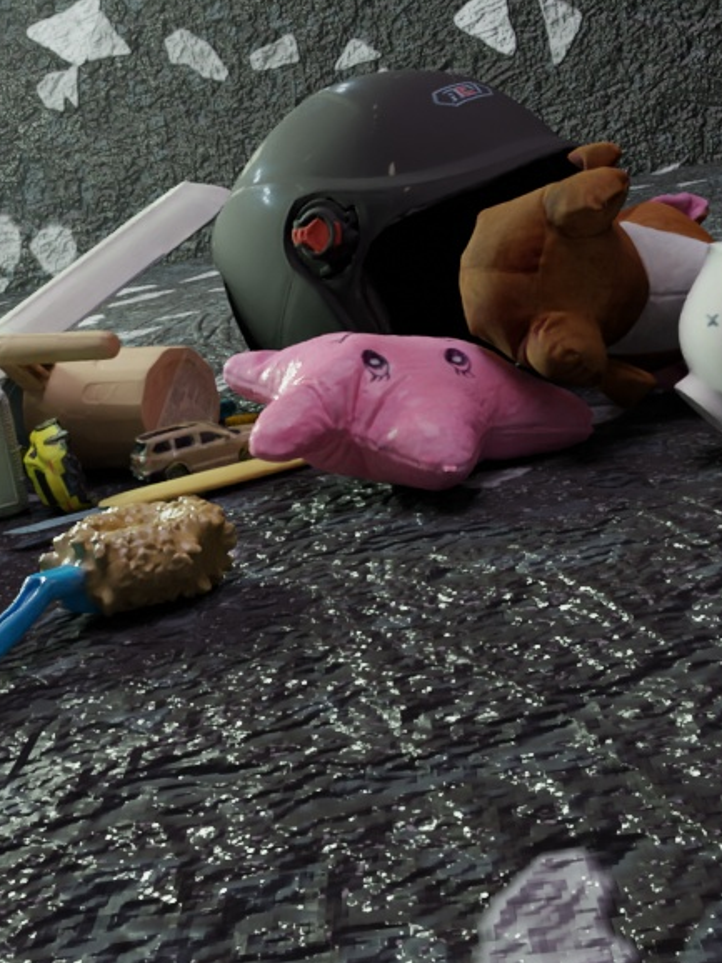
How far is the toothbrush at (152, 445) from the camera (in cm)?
106.3
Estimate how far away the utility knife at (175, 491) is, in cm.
88.1
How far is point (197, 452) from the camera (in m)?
0.919
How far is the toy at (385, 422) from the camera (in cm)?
81.6
